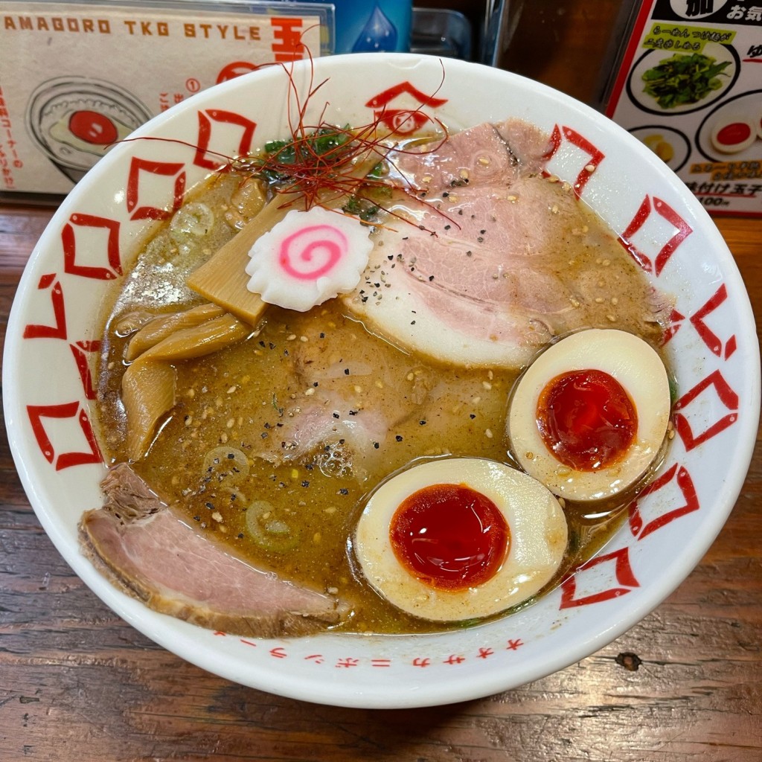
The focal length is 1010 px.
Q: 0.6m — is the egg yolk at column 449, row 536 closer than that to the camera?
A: Yep
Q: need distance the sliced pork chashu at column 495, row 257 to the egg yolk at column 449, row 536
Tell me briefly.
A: Somewhere around 0.092m.
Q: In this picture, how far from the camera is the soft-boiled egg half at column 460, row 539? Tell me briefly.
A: Roughly 0.257m from the viewpoint.
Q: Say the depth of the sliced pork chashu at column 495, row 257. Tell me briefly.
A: Somewhere near 0.306m.
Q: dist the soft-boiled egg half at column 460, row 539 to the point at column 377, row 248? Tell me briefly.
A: Looks like 0.096m.
